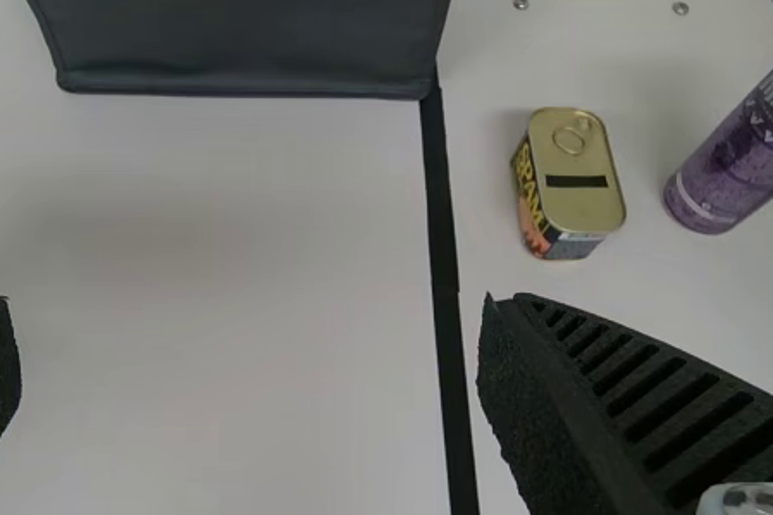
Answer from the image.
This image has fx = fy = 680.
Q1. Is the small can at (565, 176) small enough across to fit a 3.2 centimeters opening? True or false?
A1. False

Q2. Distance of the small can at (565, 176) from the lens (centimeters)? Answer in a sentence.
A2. The distance from the camera to the small can at (565, 176) is 46.2 centimeters.

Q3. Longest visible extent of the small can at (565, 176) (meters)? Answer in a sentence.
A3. The object referred to as the small can at (565, 176) is roughly 0.109 meters long.

